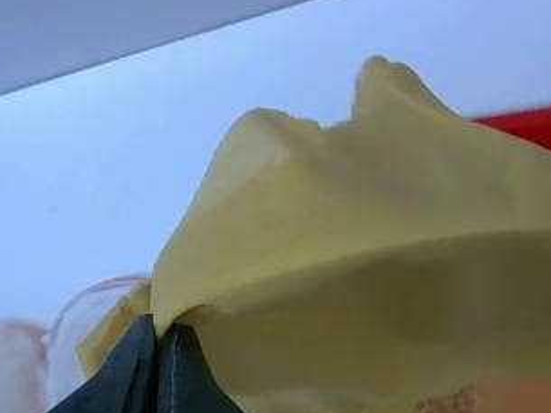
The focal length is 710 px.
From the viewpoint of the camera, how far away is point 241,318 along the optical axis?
0.15 m

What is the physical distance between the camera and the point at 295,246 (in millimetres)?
154

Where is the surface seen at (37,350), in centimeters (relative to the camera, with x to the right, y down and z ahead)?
(-21.8, 13.2, 62.3)

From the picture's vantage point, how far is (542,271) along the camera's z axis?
180 mm

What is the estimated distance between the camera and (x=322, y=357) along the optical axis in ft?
0.56

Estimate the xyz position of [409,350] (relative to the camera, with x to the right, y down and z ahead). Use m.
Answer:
(0.033, 0.036, 0.182)

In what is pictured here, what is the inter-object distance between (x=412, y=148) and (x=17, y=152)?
24.16 inches

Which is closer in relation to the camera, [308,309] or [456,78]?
[308,309]

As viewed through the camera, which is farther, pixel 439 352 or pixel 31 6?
pixel 31 6

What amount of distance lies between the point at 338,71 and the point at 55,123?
28.8 cm

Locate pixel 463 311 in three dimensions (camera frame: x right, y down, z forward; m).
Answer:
(0.046, 0.026, 0.181)

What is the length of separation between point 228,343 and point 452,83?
0.49 m

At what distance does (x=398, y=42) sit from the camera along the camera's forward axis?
0.63 m

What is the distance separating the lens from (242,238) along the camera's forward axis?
152 millimetres

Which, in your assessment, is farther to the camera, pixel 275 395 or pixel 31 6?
pixel 31 6

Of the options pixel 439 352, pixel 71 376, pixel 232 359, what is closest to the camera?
pixel 232 359

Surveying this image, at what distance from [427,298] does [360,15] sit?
50.8 cm

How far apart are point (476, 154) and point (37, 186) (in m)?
0.59

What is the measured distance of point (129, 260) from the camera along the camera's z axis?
2.085 ft

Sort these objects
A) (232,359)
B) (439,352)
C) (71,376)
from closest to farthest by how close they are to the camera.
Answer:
(232,359) < (439,352) < (71,376)

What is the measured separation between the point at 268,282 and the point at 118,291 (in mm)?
487

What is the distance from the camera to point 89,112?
2.291 ft

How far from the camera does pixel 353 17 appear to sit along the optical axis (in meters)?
0.65
